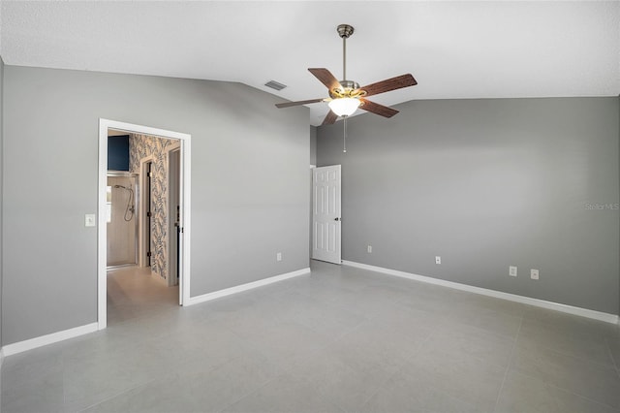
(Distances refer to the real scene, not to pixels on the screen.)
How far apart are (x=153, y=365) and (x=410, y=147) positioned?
4.33 meters

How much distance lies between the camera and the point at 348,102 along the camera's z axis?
2.24 m

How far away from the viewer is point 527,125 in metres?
3.50

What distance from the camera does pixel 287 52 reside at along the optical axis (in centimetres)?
283

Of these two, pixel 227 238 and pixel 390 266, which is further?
pixel 390 266

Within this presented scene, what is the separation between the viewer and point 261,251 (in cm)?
414

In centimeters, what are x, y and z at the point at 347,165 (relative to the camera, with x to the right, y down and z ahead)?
(73, -80, 542)

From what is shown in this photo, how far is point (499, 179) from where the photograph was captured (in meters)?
3.72

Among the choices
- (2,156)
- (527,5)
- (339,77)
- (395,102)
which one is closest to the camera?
(527,5)

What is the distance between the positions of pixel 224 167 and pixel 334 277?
97.3 inches

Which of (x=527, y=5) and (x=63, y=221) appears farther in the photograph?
(x=63, y=221)

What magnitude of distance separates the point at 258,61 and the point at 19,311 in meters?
3.20

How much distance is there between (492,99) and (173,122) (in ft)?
13.5

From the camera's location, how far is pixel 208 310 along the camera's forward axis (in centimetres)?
321

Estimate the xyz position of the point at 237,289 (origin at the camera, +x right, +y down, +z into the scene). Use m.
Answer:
(-1.00, 1.15, 3.83)

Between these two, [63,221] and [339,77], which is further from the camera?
[339,77]

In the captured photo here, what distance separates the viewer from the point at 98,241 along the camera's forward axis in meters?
2.72

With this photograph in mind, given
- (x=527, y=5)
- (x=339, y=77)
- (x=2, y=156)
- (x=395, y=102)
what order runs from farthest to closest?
(x=395, y=102) > (x=339, y=77) > (x=2, y=156) > (x=527, y=5)

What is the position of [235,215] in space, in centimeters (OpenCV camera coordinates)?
(-102, 13, 383)

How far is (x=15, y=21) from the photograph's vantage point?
183 centimetres

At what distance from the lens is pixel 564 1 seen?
178cm

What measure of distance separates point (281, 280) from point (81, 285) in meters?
2.48

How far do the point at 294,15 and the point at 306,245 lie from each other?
11.3ft
